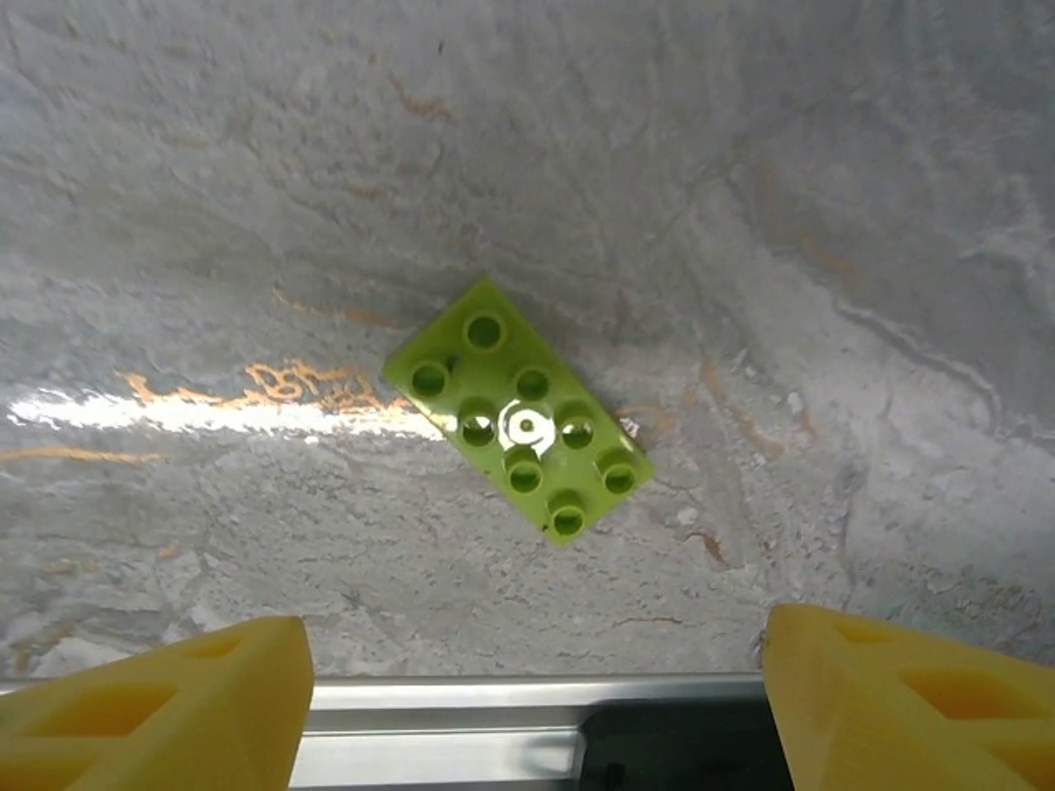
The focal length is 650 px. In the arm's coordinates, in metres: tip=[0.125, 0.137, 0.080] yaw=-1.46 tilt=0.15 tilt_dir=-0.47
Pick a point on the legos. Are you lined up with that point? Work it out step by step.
Legos: pixel (520, 429)
Spot straight below the gripper: (512, 472)
Gap right in the image: about 0.002 m
Gap up in the image: about 0.010 m
Image right, in the arm's axes = (cos(yaw), sin(yaw)) = (cos(-1.46), sin(-1.46)) = (0.111, -0.994)
Image up, in the arm's axes = (-sin(yaw), cos(yaw)) = (0.994, 0.111)
Move = gap right * image right + gap up * image up = 0.002 * (0.111, -0.994) + 0.010 * (0.994, 0.111) = (0.010, -0.001) m
Goal = tip + move = (0.125, 0.137) + (0.010, -0.001) = (0.135, 0.136) m
Length of the move = sqrt(0.010^2 + (-0.001)^2) = 0.010 m
Lined up (within 0.02 m)? 0.010 < 0.02, so yes
